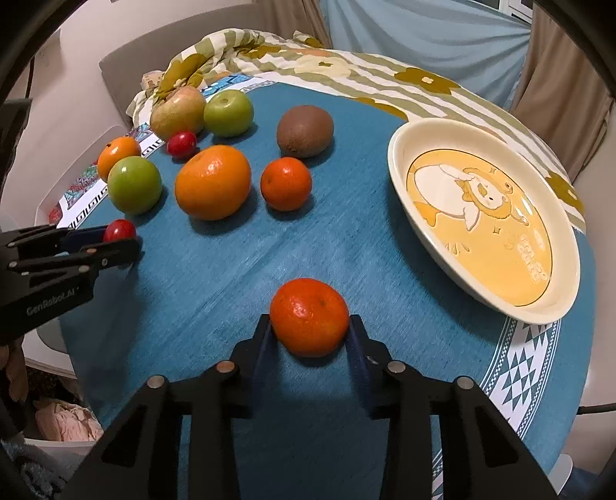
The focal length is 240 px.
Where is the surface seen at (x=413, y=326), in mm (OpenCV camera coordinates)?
(60, 36, 123)

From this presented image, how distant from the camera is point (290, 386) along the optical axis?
11.4 cm

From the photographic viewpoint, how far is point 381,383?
7.2 centimetres

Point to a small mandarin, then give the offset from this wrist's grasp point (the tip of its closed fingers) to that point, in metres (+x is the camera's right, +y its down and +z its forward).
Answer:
(309, 315), offset (-0.001, -0.014, -0.028)

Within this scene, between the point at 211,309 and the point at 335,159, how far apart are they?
6.05 inches

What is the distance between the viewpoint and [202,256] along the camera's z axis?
0.499ft

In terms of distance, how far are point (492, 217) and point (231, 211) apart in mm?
206

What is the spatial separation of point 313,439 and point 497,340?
129mm

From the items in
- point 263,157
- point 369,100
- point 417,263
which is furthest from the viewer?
point 369,100

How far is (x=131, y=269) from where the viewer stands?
151 mm

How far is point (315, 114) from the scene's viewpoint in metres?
0.172

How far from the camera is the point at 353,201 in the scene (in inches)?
6.50

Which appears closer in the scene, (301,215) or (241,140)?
(301,215)

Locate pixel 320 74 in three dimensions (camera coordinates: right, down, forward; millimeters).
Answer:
(45, -743, 708)

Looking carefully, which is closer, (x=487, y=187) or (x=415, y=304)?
(x=415, y=304)

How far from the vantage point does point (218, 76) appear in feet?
2.360

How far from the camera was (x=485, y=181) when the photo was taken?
169 millimetres

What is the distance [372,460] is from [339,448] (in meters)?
0.021
